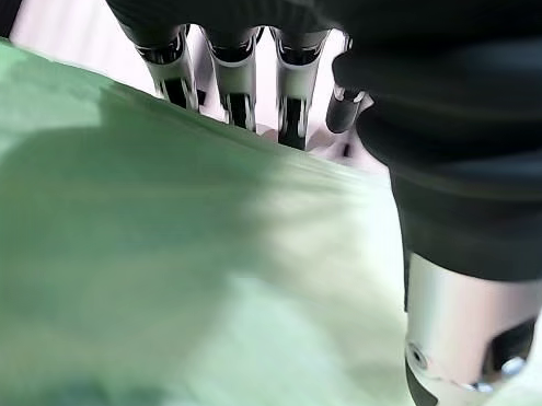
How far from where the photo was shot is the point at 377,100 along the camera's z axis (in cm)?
6.2

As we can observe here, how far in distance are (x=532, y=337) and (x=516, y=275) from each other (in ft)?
0.08

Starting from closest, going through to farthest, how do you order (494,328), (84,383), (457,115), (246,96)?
(457,115) < (494,328) < (84,383) < (246,96)

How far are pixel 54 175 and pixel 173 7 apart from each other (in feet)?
0.24

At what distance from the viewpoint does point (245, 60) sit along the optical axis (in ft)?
0.42

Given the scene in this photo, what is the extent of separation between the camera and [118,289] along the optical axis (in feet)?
0.37

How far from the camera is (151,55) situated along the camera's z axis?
10.9 centimetres

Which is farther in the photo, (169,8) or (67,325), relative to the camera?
(67,325)

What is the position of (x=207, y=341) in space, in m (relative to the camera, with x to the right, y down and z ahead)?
(-0.022, 0.048, 0.117)

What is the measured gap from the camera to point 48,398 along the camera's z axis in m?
0.10

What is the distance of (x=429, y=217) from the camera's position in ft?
0.20

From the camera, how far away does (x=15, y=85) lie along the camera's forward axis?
0.11 meters

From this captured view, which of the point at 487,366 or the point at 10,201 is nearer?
the point at 487,366

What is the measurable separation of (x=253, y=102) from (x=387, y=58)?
99 millimetres

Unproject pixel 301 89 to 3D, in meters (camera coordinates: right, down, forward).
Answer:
(0.012, -0.045, 0.138)

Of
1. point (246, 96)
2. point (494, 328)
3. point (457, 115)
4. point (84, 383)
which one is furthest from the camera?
point (246, 96)

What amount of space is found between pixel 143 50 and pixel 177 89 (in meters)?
0.02

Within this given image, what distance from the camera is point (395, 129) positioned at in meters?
0.06

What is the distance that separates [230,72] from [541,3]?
105 millimetres

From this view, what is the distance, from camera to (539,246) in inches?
2.28

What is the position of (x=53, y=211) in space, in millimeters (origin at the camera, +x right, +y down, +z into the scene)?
(-71, 3, 111)

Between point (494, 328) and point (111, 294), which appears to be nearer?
point (494, 328)
